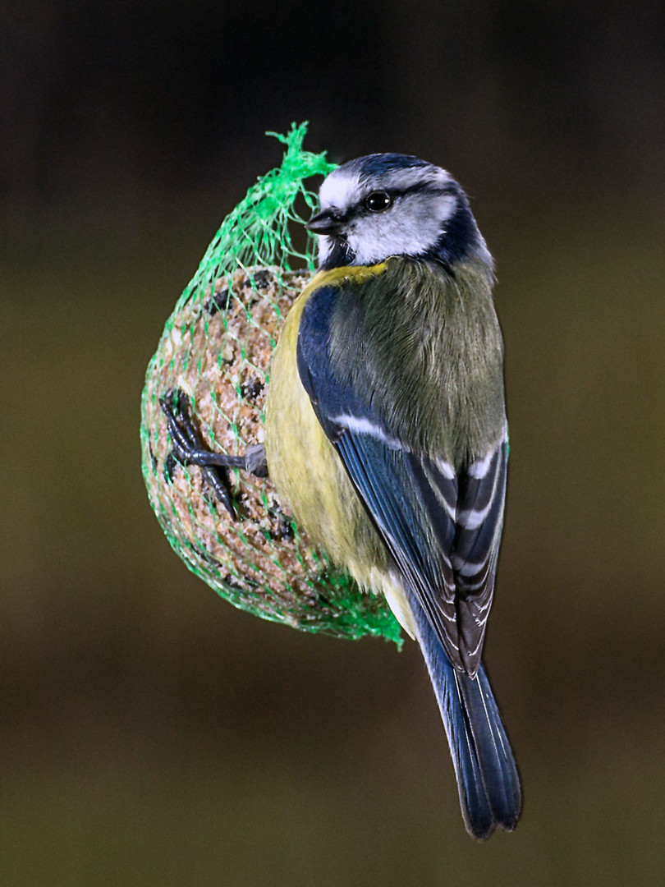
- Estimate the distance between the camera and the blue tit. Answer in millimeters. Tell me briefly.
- Looks like 244 millimetres.
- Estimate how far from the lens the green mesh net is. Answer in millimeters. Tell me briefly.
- That's 265 millimetres.
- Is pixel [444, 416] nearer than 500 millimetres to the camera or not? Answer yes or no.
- Yes
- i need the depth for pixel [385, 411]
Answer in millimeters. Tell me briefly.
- Around 244 millimetres.
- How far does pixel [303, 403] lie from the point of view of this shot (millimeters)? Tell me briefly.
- I'd estimate 249 millimetres.
